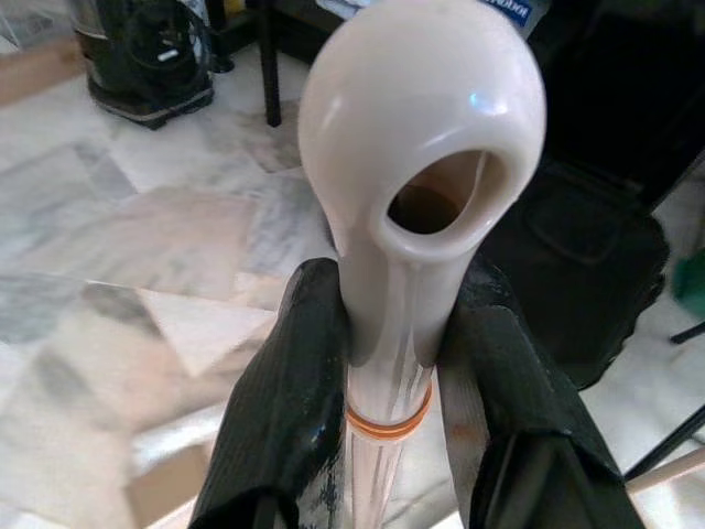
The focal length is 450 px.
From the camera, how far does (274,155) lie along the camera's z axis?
117.4cm

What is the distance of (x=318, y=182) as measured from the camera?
63 mm

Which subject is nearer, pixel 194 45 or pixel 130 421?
pixel 130 421

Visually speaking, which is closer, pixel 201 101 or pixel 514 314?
pixel 514 314

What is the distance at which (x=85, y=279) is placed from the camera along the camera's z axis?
3.024 ft

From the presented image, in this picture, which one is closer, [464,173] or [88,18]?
[464,173]

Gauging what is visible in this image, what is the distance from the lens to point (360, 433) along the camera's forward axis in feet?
0.38

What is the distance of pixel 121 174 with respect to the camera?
1.08 meters

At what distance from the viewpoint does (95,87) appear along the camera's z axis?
1142 mm

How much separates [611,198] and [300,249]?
660 millimetres

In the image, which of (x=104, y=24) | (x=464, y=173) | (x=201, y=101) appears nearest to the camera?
(x=464, y=173)

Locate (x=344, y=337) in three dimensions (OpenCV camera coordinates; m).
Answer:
(-0.002, 0.013, 0.077)

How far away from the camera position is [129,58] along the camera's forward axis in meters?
1.03

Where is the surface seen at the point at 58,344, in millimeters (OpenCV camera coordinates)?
(-570, 152, 854)

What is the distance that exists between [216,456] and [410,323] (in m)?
0.04

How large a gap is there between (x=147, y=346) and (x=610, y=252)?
2.936ft

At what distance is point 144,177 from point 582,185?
3.243ft

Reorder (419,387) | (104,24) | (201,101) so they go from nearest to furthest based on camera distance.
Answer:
1. (419,387)
2. (104,24)
3. (201,101)

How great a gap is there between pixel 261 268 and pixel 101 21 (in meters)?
0.65

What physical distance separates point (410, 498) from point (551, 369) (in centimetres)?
79.0

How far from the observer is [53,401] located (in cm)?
80.5

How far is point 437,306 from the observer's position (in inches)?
2.85

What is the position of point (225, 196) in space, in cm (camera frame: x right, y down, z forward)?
(-31.4, -16.5, 107.5)
